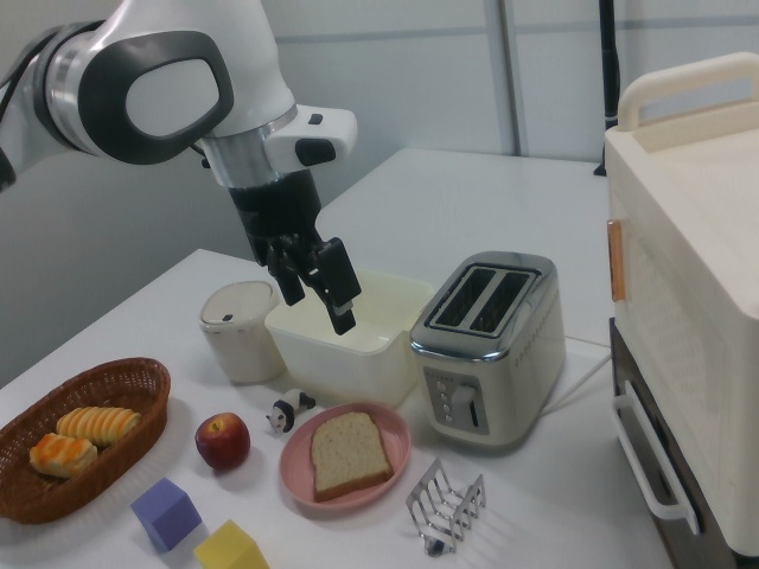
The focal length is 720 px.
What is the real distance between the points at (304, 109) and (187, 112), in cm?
12.8
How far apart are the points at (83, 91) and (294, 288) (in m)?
0.316
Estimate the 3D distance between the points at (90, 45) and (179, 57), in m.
0.064
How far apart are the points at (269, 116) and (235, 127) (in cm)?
2.9
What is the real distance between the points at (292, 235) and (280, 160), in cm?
7.9
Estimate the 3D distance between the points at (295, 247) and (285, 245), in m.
0.022
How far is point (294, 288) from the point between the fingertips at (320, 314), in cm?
4.6
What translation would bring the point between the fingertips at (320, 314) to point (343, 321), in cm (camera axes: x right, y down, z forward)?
2.6, 0.4, -5.4
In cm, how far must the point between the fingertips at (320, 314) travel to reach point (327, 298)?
7.3
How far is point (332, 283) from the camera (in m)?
0.637
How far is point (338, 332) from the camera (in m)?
0.688
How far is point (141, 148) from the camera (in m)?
0.519
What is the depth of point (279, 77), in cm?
59.5
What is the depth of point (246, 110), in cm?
57.4
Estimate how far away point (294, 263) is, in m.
0.662
